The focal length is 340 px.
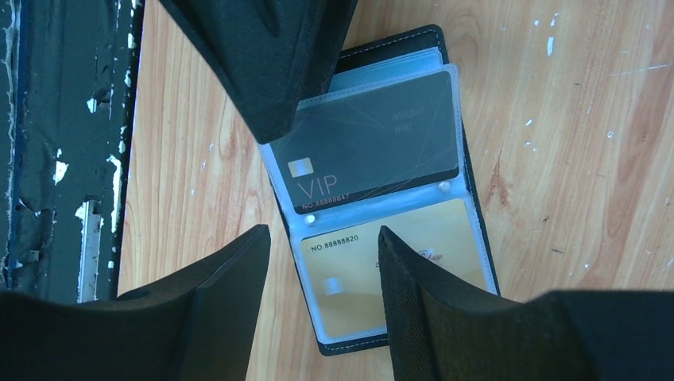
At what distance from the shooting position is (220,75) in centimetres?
10.5

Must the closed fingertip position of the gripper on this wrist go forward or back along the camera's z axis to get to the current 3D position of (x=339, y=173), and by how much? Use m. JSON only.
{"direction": "forward", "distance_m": 0.025}

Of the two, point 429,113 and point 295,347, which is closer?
point 429,113

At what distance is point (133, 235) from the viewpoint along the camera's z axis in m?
0.20

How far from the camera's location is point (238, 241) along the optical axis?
121 mm

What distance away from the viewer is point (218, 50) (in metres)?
0.10

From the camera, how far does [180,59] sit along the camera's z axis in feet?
0.60

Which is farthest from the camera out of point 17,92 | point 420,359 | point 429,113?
point 17,92

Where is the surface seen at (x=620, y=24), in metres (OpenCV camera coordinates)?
(0.139, -0.080, 0.164)

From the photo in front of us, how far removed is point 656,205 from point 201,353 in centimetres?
21.9

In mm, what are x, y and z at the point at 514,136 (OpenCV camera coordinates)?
(93, -27, 174)

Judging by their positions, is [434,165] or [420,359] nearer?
[420,359]

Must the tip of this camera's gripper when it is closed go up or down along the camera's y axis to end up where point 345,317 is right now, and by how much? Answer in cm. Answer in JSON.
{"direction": "down", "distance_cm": 4.7}

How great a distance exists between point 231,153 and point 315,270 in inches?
3.06

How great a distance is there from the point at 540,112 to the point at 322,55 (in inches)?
4.53

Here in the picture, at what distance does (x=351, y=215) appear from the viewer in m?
0.18

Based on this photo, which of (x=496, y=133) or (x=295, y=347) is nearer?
(x=496, y=133)

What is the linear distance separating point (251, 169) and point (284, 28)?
0.10 m

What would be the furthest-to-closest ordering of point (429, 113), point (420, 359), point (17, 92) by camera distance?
point (17, 92) → point (429, 113) → point (420, 359)

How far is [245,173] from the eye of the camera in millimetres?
188

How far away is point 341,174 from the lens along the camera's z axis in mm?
174

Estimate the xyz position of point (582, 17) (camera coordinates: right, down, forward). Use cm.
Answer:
(12.1, -8.3, 16.5)

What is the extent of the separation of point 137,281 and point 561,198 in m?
0.24

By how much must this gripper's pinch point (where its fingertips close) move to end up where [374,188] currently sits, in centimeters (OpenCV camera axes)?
(2.7, -2.0, 2.5)

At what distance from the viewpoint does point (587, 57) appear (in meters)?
0.17

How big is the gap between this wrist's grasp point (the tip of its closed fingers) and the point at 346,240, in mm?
29

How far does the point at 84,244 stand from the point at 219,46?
0.560ft
